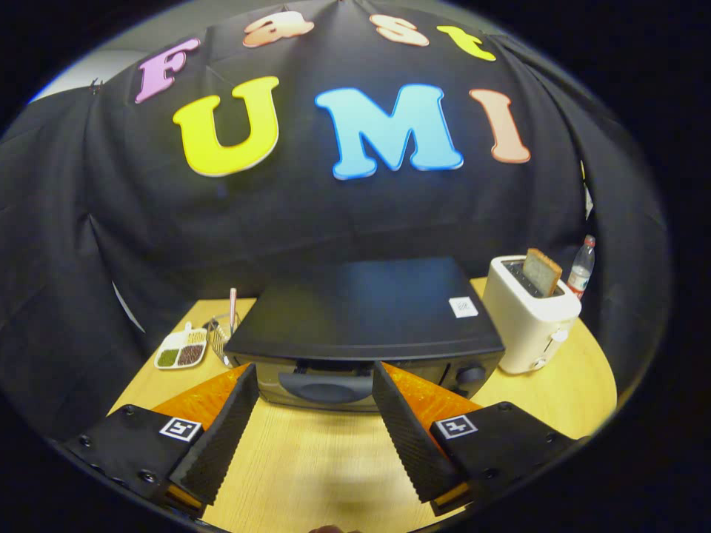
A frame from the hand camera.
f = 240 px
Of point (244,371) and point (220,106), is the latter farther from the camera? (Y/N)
Y
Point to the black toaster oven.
(366,314)
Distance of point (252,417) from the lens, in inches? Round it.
approx. 11 in
